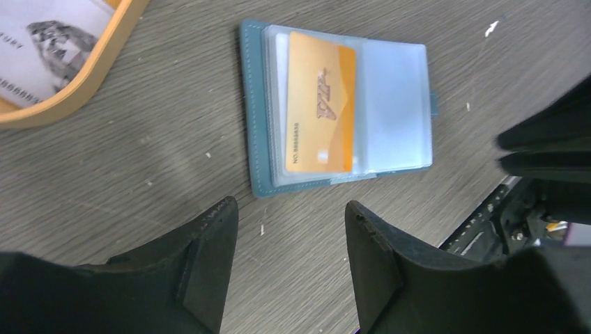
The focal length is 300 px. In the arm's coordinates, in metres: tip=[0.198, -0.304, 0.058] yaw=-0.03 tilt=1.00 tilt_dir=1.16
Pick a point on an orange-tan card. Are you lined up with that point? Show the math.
Orange-tan card: pixel (320, 76)
Spot straight below the gripper: (260, 199)
Gap right in the image ≈ 0.037 m
Gap up in the image ≈ 0.078 m
Image right, in the arm's axes = (cos(yaw), sin(yaw)) = (cos(-0.03), sin(-0.03)) = (1.000, -0.030)
Image up, in the arm's axes = (-sin(yaw), cos(yaw)) = (0.030, 1.000)
Move = gap right × image right + gap up × image up = 0.037 × (1.000, -0.030) + 0.078 × (0.030, 1.000) = (0.039, 0.077) m
New position = tip + move = (0.198, -0.304) + (0.039, 0.077) = (0.237, -0.227) m
Length of the move = √(0.039² + 0.077²) = 0.086 m
Lined up (within 0.02 m)? 0.086 ≥ 0.02, so no
